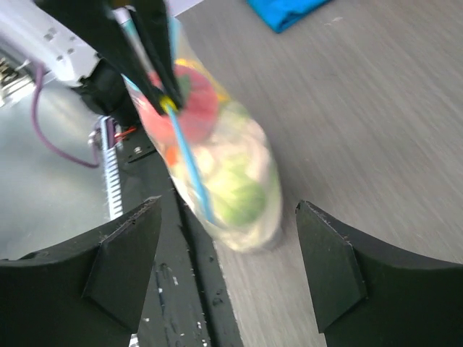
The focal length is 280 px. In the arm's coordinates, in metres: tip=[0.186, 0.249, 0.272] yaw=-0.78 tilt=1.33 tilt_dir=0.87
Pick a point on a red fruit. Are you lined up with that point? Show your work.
Red fruit: at (197, 117)
Spot straight below the gripper: (289, 266)
Offset right in the picture ≈ -0.045 m
Offset up in the picture ≈ 0.101 m
Picture right, in the arm's axes = (cos(yaw), sin(yaw)) = (cos(-0.78), sin(-0.78)) = (0.711, -0.703)
Picture up, in the arm's axes = (-sin(yaw), cos(yaw)) = (0.703, 0.711)
Move = offset right × picture right + offset up × picture up = -0.045 × (0.711, -0.703) + 0.101 × (0.703, 0.711) = (0.039, 0.103) m
New position = tip + move = (0.186, 0.249) + (0.039, 0.103) = (0.225, 0.352) m
Length of the move = √(0.039² + 0.103²) = 0.110 m
Lined up (within 0.02 m)? 0.110 ≥ 0.02, so no
